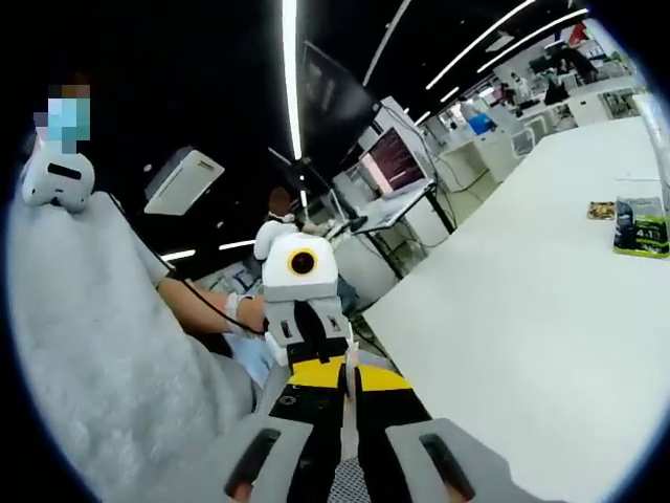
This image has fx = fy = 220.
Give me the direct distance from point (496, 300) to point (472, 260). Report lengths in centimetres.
14.8 centimetres
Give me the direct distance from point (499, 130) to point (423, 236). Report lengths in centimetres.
153.4 centimetres
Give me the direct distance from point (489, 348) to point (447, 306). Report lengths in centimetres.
13.6 centimetres
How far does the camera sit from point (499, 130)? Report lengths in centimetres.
165.2 centimetres
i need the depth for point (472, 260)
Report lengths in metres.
0.405 metres
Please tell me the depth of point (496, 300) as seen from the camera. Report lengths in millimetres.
275 millimetres
